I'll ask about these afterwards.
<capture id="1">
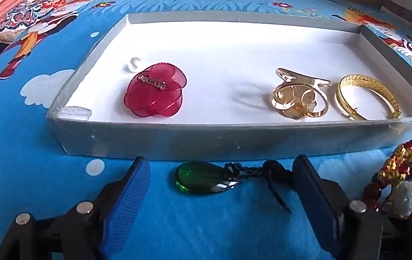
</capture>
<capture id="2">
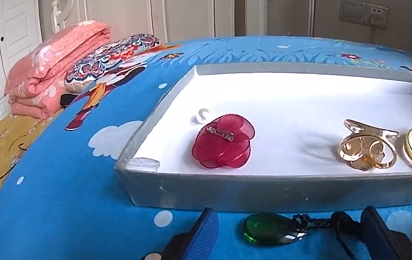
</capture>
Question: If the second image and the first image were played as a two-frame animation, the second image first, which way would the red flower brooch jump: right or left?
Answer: left

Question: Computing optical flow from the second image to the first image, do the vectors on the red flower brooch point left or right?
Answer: left

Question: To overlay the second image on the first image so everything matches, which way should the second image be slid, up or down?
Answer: up

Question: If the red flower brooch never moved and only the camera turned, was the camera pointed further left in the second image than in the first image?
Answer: yes

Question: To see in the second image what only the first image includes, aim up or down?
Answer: down

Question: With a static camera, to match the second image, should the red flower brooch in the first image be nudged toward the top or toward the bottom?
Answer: toward the bottom

